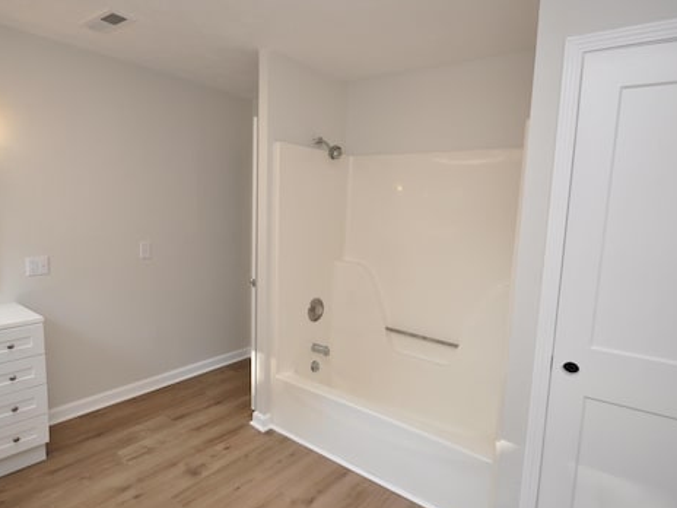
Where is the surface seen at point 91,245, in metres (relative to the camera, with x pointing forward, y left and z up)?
(2.67, 1.71, 0.06)

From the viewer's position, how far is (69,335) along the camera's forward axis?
2.61 metres

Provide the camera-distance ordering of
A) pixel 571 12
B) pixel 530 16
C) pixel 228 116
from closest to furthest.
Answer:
pixel 571 12 → pixel 530 16 → pixel 228 116

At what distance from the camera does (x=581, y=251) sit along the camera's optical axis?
4.89ft

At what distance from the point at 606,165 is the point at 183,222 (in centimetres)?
282

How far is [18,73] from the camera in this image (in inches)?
88.9

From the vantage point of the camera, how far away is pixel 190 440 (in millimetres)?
2472

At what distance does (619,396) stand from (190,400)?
266 cm

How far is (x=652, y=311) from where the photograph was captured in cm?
142

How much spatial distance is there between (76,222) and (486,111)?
9.16 feet

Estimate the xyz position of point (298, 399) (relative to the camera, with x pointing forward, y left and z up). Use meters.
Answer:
(2.52, 0.26, -0.92)

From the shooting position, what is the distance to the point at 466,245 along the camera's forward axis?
2696 mm

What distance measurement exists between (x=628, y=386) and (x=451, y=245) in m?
1.42

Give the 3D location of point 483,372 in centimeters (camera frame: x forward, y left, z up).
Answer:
(254, -90, -74)

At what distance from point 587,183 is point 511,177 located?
1.04 metres

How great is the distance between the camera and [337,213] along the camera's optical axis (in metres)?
3.09

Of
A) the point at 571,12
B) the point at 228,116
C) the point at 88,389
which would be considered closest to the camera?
the point at 571,12

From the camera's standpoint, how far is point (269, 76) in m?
2.44

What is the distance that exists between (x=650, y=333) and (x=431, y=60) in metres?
2.02

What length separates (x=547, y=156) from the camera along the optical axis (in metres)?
1.51

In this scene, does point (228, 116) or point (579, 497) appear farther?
point (228, 116)

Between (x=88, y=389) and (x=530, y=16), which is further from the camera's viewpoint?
(x=88, y=389)
